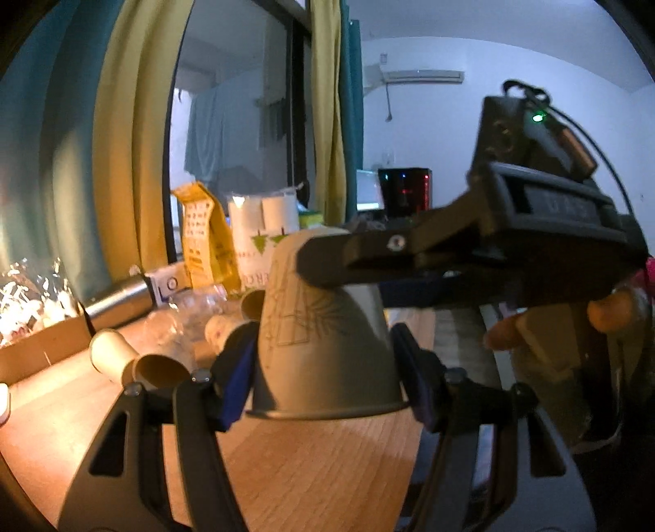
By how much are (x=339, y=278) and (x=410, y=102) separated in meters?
2.479

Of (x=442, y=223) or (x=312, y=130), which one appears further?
(x=312, y=130)

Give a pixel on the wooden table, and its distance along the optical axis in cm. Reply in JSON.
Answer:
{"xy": [310, 467], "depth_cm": 16.0}

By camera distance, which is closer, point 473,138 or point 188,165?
point 188,165

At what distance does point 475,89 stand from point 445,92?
1.006 ft

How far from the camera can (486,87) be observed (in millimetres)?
1527

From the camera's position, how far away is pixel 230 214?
488 mm

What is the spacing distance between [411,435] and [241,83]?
5.880 feet

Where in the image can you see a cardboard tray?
[37,351]

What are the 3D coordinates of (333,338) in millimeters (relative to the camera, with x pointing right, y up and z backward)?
(3, -24, -81)

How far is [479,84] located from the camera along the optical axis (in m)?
1.548

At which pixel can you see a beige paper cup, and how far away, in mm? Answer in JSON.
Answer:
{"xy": [323, 339], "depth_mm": 81}

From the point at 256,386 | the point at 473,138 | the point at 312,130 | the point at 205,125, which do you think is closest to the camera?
the point at 256,386

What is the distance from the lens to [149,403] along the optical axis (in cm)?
6.1

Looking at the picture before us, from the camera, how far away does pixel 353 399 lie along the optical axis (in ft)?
0.237

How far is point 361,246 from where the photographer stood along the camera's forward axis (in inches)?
3.16

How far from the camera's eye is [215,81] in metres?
1.250

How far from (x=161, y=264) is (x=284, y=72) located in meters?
1.289

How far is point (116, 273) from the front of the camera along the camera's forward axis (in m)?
0.403

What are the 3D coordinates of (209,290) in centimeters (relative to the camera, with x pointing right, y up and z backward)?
(-20.9, -4.4, -41.8)
